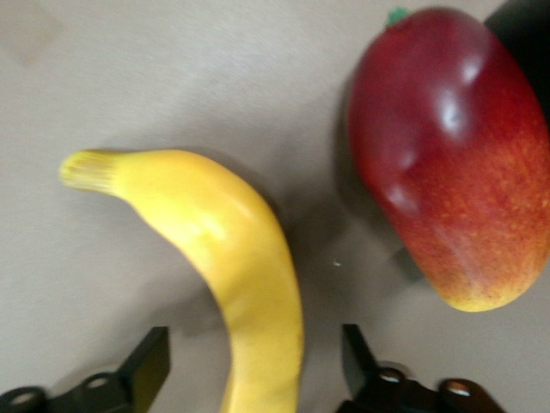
From this vantage point, how far off is the point at (311, 275)?
A) 16.8 centimeters B) 29.9 centimeters
=> A)
What is the distance between the banana located at (232, 259) and the mango located at (452, 163), measured point to point?
A) 4.4 centimeters B) 16.0 centimeters C) 8.4 centimeters
=> C)
What distance is the mango located at (452, 163) from the camera at?
A) 18.9 centimeters B) 10.5 centimeters
=> B)
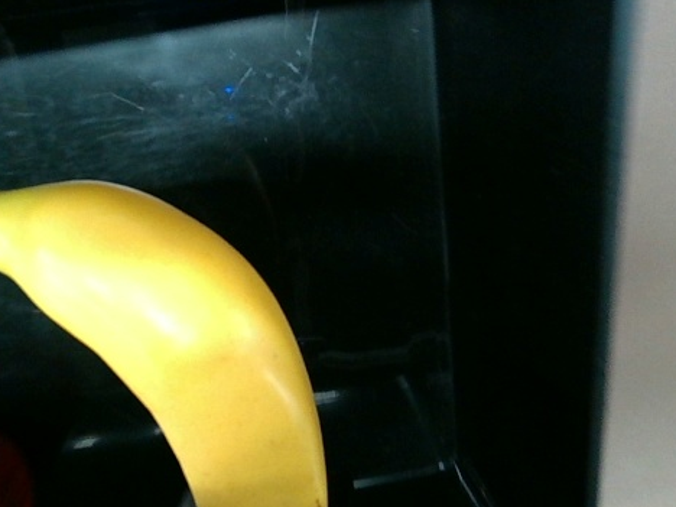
From this vantage point, how far off is the banana located at (188, 358)?
A) 6.1 centimeters B) 11.4 centimeters C) 3.3 centimeters
=> B)
What is the distance between the banana located at (188, 358) and the point at (438, 55), measured point to point?
A) 27.4 centimeters B) 53.0 centimeters C) 14.2 centimeters
=> C)
What distance is the point at (607, 162) from the camera at?
A) 21.7 centimeters B) 59.3 centimeters C) 13.2 centimeters D) 35.9 centimeters
=> C)
